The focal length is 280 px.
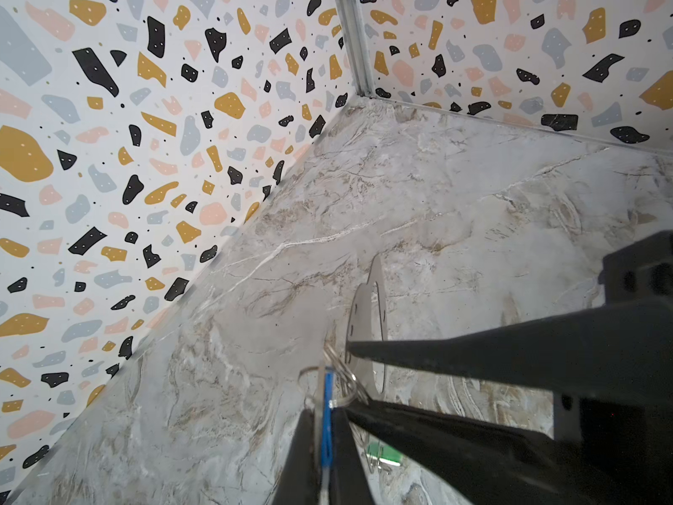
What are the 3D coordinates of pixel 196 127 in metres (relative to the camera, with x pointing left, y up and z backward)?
(0.260, 0.215, -0.515)

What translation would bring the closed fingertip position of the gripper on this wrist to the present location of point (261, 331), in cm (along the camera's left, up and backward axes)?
(13.1, -8.0, -40.7)

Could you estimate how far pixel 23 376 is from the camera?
1.448 ft

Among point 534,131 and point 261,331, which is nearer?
point 261,331

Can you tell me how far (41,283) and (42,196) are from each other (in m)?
0.135

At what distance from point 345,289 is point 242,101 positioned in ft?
1.321

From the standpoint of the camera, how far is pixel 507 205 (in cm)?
48.4

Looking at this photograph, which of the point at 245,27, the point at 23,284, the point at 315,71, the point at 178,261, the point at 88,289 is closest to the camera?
the point at 23,284

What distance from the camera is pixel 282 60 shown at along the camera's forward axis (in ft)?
1.944

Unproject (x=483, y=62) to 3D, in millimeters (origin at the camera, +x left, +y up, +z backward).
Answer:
(-277, 339, -577)

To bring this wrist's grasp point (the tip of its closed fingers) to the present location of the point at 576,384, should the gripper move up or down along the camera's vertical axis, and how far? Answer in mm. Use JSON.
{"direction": "up", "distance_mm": 28}

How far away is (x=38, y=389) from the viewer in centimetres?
46.6

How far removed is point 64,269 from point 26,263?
0.047 m

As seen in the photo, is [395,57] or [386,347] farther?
[395,57]

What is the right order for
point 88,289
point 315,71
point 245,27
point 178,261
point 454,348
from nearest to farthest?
point 454,348, point 88,289, point 245,27, point 178,261, point 315,71

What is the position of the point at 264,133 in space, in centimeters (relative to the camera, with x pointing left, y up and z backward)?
(16.2, 24.4, -62.5)

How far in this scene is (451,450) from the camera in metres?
0.074

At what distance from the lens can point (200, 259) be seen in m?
0.623

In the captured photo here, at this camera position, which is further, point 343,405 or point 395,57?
point 395,57

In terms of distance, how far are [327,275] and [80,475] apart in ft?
1.835

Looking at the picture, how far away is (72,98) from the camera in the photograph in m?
0.379

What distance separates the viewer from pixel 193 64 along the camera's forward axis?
0.474 m

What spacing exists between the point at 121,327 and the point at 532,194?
79.1 centimetres

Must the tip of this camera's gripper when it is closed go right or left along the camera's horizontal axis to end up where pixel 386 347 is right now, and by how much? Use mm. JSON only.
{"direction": "right", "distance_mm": 23}

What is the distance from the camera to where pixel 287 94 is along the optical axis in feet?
2.070

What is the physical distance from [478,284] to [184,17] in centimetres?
59.4

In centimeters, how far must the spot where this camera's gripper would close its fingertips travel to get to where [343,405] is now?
1.2
